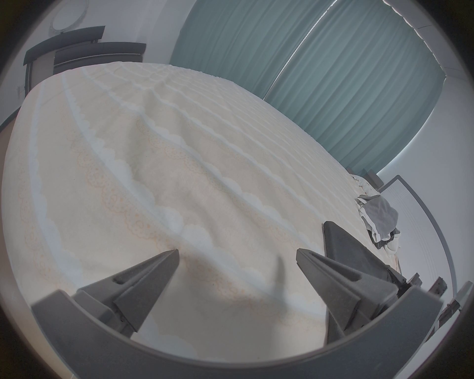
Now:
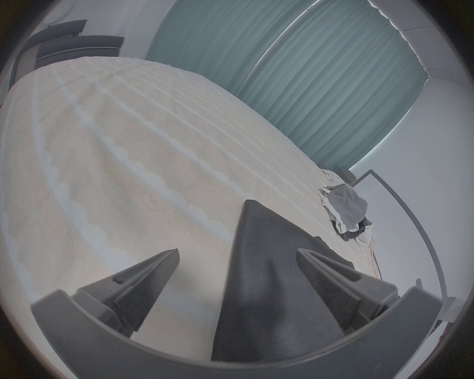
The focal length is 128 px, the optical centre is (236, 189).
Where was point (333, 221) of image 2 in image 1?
[369, 231]
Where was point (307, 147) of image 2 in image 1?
[335, 152]
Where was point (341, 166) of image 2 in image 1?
[369, 170]
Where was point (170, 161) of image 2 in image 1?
[271, 190]
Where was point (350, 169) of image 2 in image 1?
[378, 174]
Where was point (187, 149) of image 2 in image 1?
[275, 175]
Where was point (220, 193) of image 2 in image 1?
[309, 217]
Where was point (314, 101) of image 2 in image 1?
[342, 105]
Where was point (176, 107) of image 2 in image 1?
[242, 125]
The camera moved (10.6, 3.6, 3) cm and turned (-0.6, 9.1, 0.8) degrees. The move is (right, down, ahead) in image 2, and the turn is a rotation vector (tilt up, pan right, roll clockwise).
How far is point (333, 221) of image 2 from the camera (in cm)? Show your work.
In image 1: (369, 231)
Lens distortion: too large to triangulate
Depth by eye: about 38.5 cm
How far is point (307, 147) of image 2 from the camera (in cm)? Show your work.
In image 1: (335, 152)
Lens distortion: too large to triangulate
Depth by eye: about 143.7 cm
